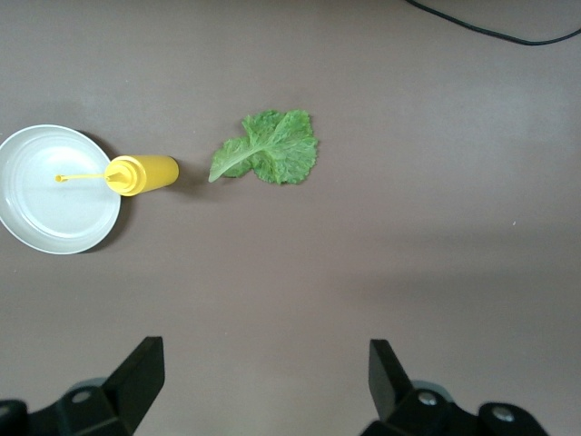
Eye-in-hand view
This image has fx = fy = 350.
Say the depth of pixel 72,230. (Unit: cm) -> 56
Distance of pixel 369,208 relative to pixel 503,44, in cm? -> 31
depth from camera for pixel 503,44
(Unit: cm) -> 52
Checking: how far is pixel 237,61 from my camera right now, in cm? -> 52
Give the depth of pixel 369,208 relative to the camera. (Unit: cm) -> 56
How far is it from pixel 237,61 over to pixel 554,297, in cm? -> 64
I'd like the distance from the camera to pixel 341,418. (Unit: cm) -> 62
